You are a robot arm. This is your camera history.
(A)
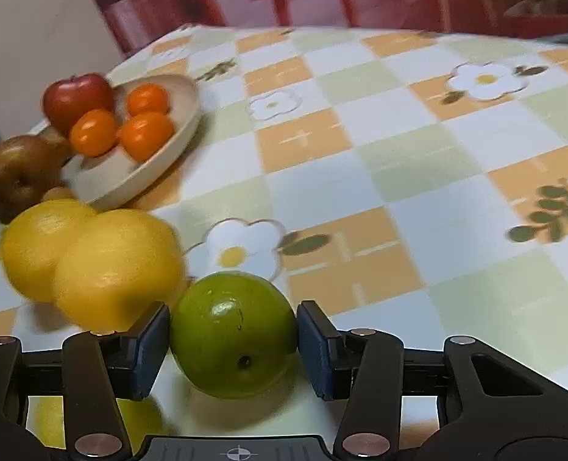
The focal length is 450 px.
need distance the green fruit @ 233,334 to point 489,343 3.7 in
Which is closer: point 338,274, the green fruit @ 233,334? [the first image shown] the green fruit @ 233,334
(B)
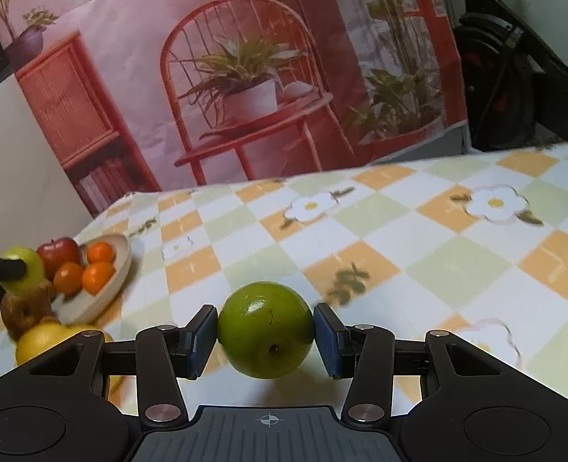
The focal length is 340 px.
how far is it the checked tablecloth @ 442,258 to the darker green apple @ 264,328 5.9 in
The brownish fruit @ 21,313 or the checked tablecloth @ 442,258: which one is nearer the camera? the checked tablecloth
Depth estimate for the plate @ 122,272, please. 12.9 in
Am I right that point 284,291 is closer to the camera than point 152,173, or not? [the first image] yes
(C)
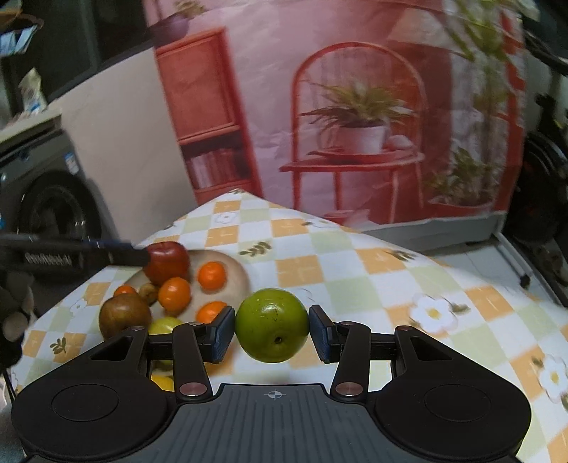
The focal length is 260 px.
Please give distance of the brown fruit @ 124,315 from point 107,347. 7.8 in
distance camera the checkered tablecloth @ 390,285 11.4 in
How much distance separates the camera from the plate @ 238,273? 12.5 in
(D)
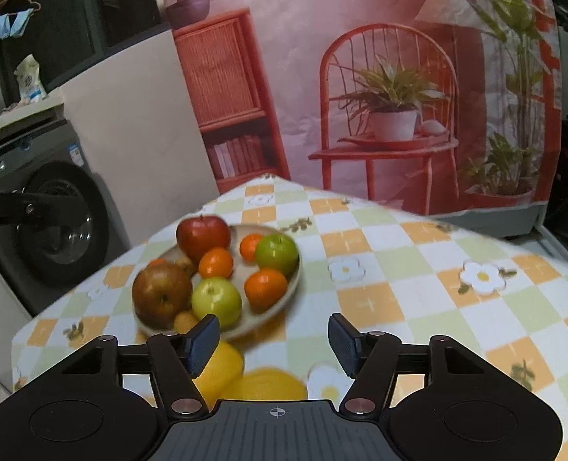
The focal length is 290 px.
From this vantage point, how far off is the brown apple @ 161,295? 10.3 in
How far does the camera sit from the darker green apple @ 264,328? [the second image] 5.1 in
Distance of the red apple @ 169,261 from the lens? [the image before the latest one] 12.2 in
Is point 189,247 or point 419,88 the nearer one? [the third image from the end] point 189,247
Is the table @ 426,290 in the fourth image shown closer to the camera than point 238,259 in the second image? yes
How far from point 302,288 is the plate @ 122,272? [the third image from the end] 7.7 in
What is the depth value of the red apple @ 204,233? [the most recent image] 13.3 in
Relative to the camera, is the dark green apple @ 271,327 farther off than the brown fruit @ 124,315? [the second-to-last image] no
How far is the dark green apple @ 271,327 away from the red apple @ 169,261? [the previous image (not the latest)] 8.8 in
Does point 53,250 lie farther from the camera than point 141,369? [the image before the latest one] yes
